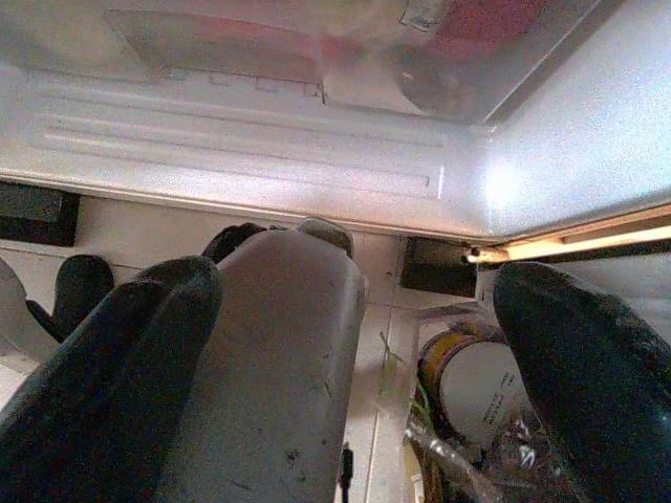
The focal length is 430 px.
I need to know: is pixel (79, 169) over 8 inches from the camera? yes
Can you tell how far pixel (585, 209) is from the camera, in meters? roughly 0.298 meters
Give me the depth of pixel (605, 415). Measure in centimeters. roughly 6.6 centimeters
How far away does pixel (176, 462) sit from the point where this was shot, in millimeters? roughly 82 millimeters
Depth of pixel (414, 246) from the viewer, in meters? roughly 0.536 meters
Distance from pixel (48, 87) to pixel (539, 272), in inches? roughly 21.4 inches
